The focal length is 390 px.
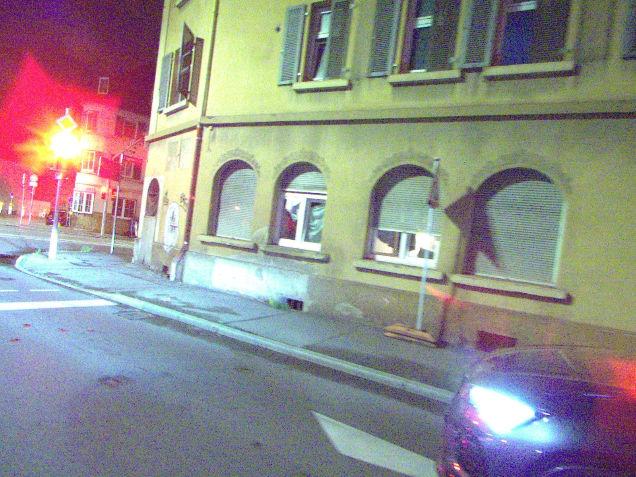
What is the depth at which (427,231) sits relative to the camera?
7300 millimetres

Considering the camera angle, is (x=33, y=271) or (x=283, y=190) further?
(x=33, y=271)

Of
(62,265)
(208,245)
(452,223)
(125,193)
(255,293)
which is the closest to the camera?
(452,223)

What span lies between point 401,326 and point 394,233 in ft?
6.91

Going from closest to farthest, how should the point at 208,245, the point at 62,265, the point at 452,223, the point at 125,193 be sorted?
the point at 452,223 → the point at 208,245 → the point at 62,265 → the point at 125,193

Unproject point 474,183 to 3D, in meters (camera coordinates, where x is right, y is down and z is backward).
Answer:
(2.66, -0.91, -6.76)

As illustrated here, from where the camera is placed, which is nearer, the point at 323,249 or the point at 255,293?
the point at 323,249

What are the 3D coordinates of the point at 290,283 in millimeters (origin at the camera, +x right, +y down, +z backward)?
(-580, 917, -8249)

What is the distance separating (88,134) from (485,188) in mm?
32361

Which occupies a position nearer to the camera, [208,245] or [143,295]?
[143,295]

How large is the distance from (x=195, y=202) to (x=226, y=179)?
39.0 inches

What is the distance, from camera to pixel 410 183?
295 inches

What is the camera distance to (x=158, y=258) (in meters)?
11.1

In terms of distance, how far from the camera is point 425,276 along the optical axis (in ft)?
21.8

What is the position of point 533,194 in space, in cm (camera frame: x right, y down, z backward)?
(356, -69, -658)

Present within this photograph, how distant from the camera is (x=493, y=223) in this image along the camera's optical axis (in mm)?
6809

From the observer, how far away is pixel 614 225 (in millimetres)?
5883

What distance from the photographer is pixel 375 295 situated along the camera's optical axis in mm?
7390

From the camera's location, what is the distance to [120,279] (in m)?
9.64

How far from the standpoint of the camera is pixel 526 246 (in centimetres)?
656

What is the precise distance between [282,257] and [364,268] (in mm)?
1893

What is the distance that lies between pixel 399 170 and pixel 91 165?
114 ft

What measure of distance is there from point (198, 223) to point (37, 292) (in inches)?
141
